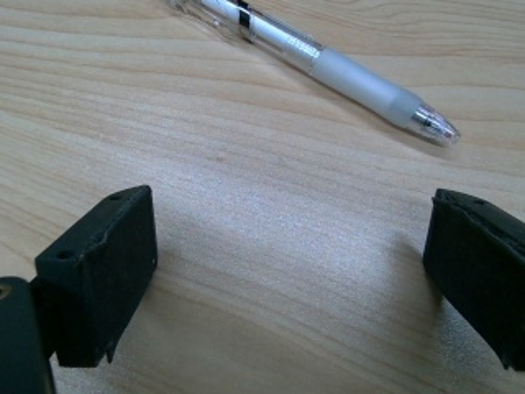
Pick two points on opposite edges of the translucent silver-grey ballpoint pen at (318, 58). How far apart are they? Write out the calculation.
True size ≈ 1.1 cm
Opposite edges: (310, 74), (325, 46)
Size in the image = √((325 − 310)² + (74 − 46)²) = 32 px
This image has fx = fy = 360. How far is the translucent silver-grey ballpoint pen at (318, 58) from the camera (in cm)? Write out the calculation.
Distance from the camera = focal length × true size ÷ size in the image = 360 × 1.1 ÷ 32 = 12.4 cm
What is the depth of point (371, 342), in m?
0.09
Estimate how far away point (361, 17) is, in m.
0.15
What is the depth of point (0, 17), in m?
0.15
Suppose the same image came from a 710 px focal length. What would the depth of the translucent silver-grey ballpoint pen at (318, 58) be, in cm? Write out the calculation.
Distance from the camera = focal length × true size ÷ size in the image = 710 × 1.1 ÷ 32 = 24.4 cm
